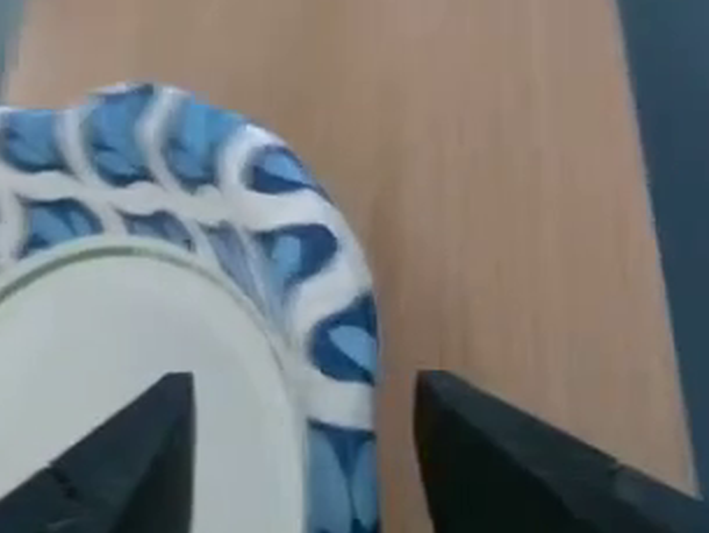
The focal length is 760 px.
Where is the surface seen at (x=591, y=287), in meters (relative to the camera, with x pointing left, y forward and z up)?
(-0.044, 0.150, -0.004)

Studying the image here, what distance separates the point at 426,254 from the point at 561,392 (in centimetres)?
4.2

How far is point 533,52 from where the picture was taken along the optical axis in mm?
177

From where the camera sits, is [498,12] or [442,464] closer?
[442,464]

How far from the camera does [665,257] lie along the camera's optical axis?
12.15 inches

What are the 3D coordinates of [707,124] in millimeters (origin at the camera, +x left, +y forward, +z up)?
(-137, 321, 56)

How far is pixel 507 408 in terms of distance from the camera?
0.095 metres

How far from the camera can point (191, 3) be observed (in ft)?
0.808

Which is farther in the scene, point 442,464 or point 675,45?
point 675,45

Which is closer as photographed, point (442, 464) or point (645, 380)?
point (442, 464)

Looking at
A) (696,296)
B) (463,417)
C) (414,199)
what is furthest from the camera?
(696,296)

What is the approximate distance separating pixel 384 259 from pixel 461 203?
0.021 meters

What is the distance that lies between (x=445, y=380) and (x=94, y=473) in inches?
2.06

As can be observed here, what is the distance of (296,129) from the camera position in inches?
7.98

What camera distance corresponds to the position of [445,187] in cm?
17.4

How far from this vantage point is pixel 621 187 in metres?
0.155

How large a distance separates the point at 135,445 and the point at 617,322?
0.098 meters

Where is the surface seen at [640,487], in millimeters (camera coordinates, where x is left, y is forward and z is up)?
(-26, 74, -21)

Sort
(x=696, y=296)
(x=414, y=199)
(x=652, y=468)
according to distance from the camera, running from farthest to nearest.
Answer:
(x=696, y=296)
(x=414, y=199)
(x=652, y=468)

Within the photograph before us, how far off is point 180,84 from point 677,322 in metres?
0.200

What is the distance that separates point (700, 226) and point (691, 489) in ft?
0.655

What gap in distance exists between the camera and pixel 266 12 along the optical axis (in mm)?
228

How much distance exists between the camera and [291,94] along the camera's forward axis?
0.208 m
